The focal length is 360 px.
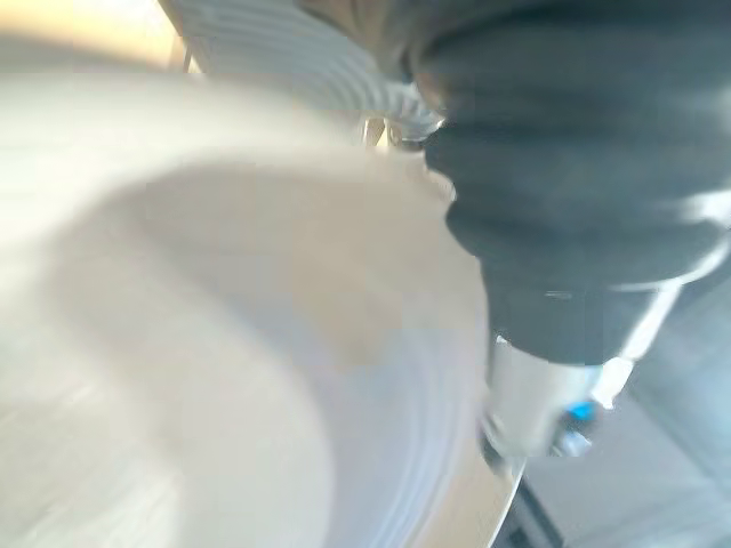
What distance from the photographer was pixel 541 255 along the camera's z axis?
0.075 meters

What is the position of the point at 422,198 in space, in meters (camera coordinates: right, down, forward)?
(0.019, -0.037, 0.136)

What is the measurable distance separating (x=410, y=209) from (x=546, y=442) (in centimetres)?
9.0

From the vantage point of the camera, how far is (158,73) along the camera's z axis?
100 millimetres

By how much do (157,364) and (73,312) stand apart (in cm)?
2.9

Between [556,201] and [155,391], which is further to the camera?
[155,391]

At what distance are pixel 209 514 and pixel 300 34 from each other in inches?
5.83

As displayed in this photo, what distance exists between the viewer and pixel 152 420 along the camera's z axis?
104 mm

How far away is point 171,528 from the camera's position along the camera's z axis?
0.089 metres

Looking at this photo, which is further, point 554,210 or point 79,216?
point 79,216

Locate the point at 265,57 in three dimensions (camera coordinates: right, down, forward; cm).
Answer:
(-3.2, -7.1, 10.8)

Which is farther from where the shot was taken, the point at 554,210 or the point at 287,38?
the point at 287,38

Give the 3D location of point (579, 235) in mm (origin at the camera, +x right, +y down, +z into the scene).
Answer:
(41, -12, 70)

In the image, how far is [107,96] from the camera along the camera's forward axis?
0.313ft

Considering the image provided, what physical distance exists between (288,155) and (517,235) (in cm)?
8.4

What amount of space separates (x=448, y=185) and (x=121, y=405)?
12.3cm

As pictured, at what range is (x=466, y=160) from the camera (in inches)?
2.85

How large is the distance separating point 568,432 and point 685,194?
67mm

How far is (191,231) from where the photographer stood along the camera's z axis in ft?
0.440

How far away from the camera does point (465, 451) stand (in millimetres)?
112

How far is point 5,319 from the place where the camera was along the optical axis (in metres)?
0.083
